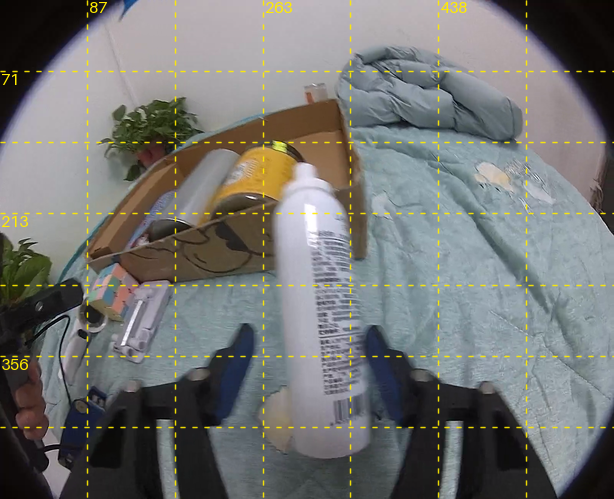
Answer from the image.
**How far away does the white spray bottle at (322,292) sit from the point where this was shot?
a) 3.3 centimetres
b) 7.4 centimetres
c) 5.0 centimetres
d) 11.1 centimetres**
d) 11.1 centimetres

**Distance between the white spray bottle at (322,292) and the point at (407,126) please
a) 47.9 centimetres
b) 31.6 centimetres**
a) 47.9 centimetres

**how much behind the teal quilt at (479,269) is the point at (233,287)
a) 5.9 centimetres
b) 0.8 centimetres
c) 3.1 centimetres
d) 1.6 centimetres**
a) 5.9 centimetres

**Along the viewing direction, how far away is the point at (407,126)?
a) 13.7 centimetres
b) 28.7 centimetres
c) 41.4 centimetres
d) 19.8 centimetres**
c) 41.4 centimetres

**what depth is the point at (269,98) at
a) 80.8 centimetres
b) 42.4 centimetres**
a) 80.8 centimetres

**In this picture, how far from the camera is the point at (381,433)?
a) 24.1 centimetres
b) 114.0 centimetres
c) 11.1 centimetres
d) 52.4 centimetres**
c) 11.1 centimetres

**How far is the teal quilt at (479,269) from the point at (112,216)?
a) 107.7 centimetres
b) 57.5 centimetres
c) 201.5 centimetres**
b) 57.5 centimetres

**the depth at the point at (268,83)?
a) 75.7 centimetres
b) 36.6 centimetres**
a) 75.7 centimetres

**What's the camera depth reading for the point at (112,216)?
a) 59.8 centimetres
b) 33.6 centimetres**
b) 33.6 centimetres

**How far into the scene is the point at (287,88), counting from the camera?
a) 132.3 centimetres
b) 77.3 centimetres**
b) 77.3 centimetres

